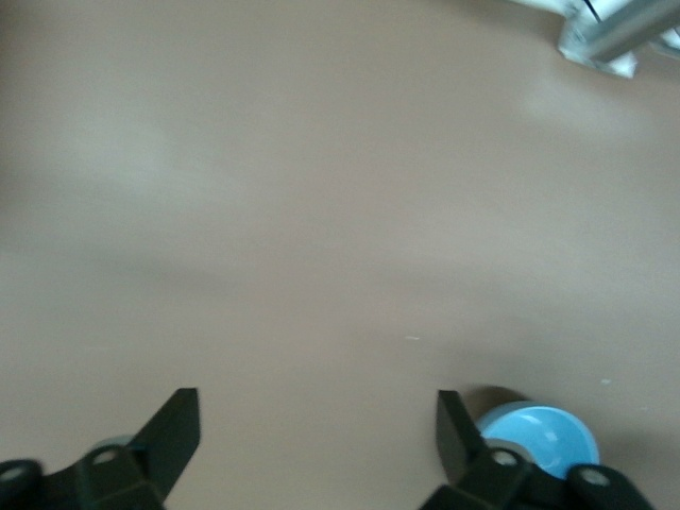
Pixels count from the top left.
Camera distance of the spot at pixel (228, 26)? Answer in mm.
approx. 408 millimeters

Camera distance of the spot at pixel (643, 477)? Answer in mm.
approx. 480 millimeters

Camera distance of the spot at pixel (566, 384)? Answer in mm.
approx. 464 millimeters

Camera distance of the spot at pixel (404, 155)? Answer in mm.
approx. 431 millimeters

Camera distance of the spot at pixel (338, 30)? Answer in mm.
approx. 415 millimeters

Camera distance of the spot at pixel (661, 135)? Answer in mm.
approx. 445 millimeters

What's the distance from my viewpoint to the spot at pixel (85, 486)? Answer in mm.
approx. 94 millimeters

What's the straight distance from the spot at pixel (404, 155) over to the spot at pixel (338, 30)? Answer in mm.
approx. 143 millimeters

